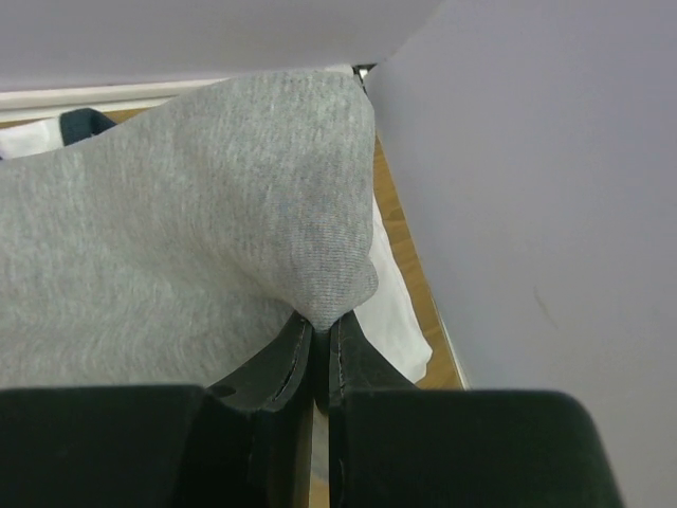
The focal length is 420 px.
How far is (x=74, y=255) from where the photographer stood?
0.634 feet

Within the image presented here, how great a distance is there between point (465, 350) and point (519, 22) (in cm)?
29.2

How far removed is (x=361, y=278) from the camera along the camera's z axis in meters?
0.133

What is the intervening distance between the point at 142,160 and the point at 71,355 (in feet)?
0.321

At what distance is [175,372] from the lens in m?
0.184

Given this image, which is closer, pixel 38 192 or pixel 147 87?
pixel 38 192

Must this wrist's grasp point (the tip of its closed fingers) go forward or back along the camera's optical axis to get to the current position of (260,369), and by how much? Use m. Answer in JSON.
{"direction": "back", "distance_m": 0.063}

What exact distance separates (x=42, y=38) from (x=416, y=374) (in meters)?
0.320

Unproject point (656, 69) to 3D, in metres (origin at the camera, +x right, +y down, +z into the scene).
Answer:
(0.180, -0.107, 0.236)

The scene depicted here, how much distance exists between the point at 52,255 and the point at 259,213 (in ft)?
0.386

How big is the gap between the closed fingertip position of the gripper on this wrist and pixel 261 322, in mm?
34

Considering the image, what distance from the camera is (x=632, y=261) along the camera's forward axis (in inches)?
10.93

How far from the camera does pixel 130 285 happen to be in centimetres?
19.2

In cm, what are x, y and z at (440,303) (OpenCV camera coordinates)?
(10.4, 4.8, 43.4)

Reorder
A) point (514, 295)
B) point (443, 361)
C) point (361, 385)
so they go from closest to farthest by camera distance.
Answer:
point (361, 385) < point (514, 295) < point (443, 361)

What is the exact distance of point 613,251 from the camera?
0.285m

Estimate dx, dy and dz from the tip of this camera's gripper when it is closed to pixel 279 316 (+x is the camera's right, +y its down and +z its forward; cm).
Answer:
(-1.9, 0.4, 1.6)

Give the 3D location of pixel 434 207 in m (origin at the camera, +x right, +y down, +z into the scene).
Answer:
(0.090, -0.047, 0.404)

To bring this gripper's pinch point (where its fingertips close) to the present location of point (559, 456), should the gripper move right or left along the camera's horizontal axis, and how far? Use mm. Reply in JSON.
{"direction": "right", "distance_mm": 21}

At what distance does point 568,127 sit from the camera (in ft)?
0.930

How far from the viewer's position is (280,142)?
0.484 feet

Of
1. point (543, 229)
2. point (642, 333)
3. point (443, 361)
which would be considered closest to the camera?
point (642, 333)

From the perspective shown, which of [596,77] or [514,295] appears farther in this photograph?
[514,295]

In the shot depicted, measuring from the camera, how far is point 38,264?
19.2 centimetres

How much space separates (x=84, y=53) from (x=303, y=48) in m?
0.157

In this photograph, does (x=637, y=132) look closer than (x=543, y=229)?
Yes

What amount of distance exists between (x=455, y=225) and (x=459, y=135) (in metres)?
0.082
